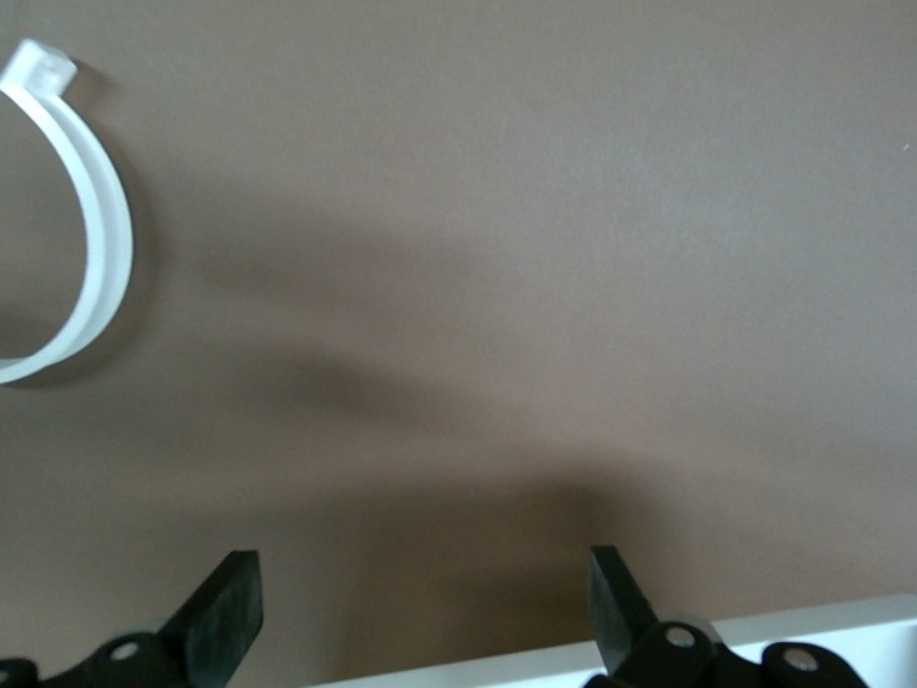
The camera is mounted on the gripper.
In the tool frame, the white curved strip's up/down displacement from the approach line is 6.9 in up.
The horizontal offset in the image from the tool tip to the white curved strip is 7.0 in left.
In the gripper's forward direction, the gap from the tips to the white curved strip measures 3.8 in.
